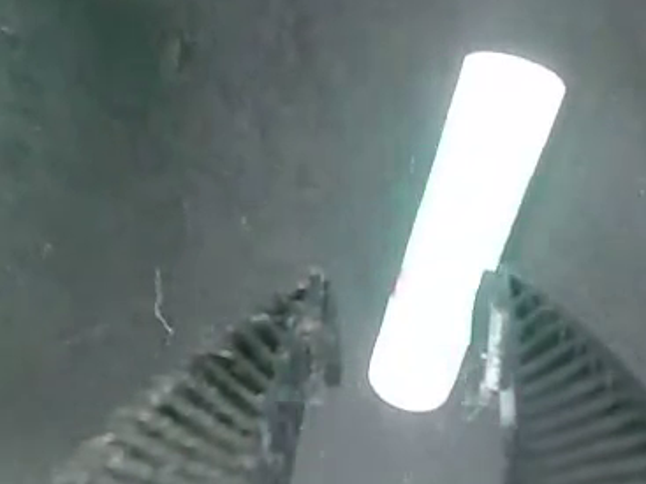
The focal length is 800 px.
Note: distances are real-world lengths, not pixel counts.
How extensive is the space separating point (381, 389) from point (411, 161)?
0.219 ft

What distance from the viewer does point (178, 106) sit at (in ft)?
0.564

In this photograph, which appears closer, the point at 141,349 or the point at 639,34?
the point at 639,34

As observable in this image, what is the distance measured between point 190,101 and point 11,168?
4.6 centimetres

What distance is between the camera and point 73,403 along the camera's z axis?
0.225 meters

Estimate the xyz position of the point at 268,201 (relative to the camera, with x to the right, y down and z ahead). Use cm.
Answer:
(-1.2, -0.9, 18.2)

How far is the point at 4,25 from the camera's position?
0.167 meters

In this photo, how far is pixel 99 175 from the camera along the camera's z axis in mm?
184

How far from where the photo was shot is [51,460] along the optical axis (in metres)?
0.238

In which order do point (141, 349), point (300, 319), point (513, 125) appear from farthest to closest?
point (141, 349)
point (513, 125)
point (300, 319)

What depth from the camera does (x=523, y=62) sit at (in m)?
0.156

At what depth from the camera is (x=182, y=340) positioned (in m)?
0.208

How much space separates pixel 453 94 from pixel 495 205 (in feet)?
0.093

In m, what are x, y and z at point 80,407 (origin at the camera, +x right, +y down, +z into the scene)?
(-0.065, 0.044, 0.225)

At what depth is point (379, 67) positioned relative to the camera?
0.529 feet

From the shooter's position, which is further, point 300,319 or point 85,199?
point 85,199

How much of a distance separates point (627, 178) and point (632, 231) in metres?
0.014

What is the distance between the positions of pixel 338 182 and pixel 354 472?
0.304 feet

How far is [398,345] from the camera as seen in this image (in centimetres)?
19.9

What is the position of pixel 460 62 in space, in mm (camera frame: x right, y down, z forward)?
(28, -36, 158)

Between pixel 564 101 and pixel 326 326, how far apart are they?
73mm

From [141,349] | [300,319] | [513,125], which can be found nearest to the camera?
[300,319]
